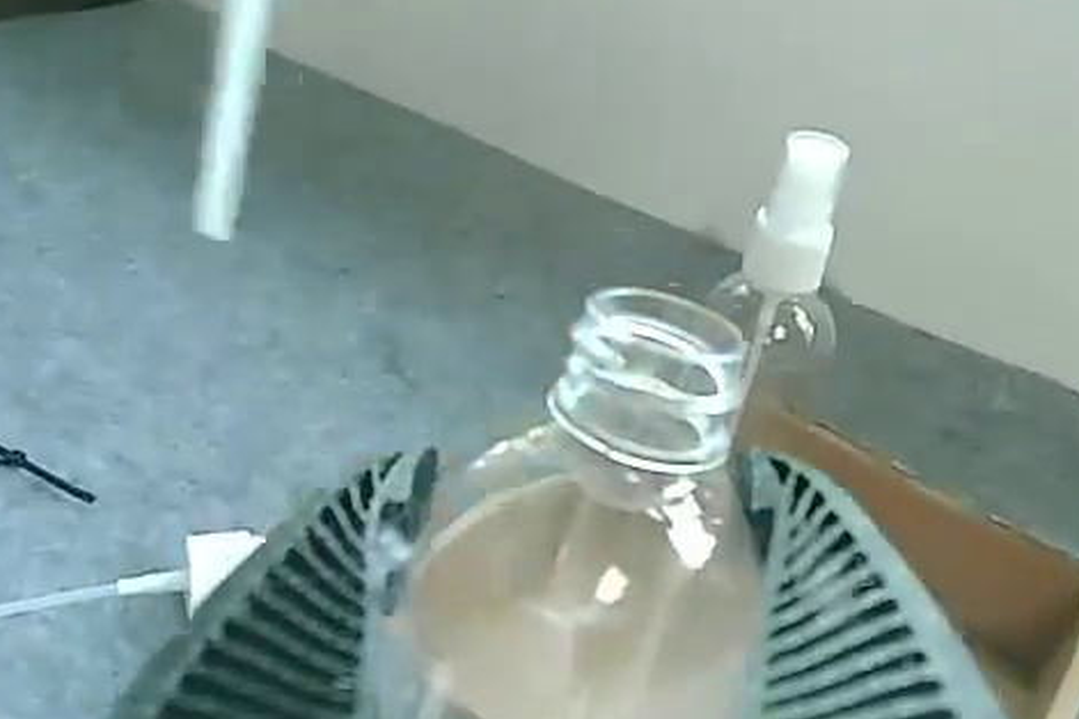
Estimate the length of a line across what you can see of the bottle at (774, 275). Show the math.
Physical size ≈ 7.0 cm
Edge pixels: (766, 397), (783, 160)
Apparent size = √((783 - 766)² + (397 - 160)²) = 238 px
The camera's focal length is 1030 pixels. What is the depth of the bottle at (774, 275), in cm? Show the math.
Distance from the camera = focal length · physical size / apparent size = 1030 · 7.0 / 238 = 30.3 cm
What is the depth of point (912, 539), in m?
0.33
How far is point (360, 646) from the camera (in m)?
0.09
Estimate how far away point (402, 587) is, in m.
0.10
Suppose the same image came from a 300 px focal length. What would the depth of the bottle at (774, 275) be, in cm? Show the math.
Distance from the camera = focal length · physical size / apparent size = 300 · 7.0 / 238 = 8.8 cm
